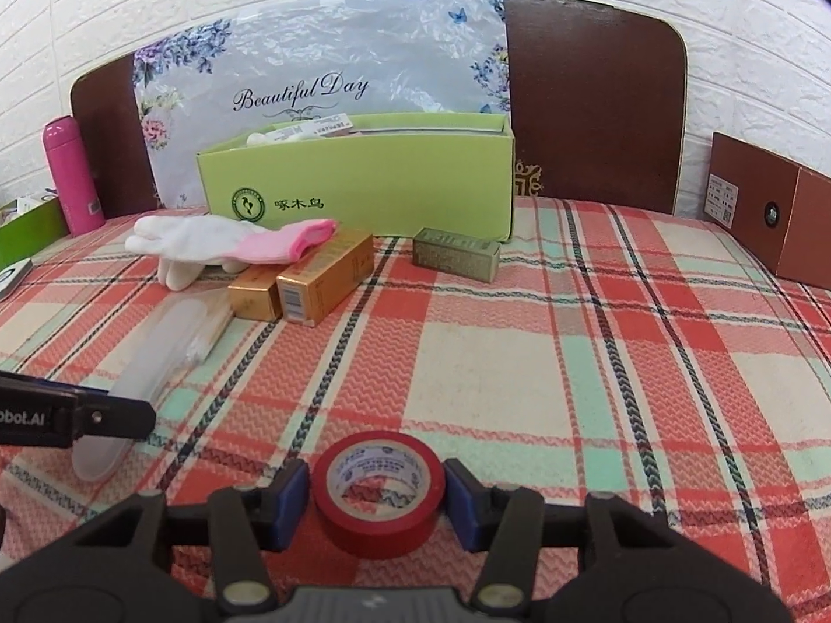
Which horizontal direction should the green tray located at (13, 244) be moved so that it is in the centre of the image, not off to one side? right
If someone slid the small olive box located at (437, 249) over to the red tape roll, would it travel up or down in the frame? down
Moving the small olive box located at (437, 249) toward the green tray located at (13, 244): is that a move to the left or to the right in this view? left
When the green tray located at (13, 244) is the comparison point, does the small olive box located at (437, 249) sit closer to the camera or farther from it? closer
